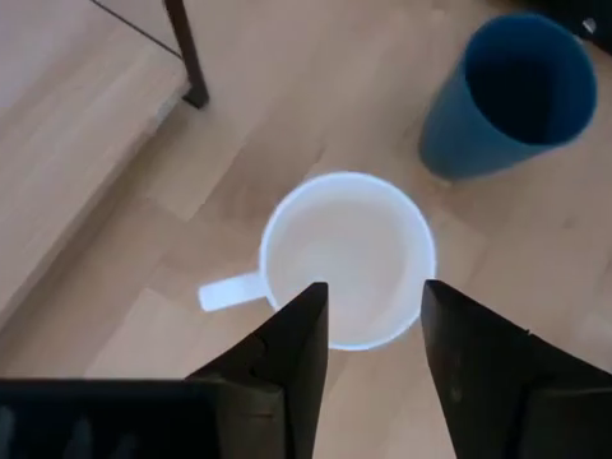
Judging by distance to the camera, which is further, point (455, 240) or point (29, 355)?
point (455, 240)

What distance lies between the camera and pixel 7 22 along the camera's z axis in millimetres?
243

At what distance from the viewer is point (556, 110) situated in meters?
0.234

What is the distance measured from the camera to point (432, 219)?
0.987 feet

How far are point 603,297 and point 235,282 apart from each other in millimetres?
286

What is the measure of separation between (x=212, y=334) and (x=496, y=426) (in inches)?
9.06

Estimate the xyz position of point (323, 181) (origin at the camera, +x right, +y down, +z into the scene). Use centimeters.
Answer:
(0.9, -2.4, 20.4)

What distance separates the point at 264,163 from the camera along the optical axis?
29.4 cm

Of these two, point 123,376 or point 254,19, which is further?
point 254,19

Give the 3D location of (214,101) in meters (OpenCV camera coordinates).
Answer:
(-0.064, -0.091, 0.299)

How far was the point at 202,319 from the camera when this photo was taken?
10.72 inches

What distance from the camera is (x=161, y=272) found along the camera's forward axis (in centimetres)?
27.5

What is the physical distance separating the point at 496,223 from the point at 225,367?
0.289 meters

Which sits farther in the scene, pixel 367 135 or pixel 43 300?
pixel 367 135

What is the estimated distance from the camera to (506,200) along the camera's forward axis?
31.0cm

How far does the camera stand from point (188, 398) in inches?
1.42

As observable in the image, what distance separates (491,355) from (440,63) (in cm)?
31.0
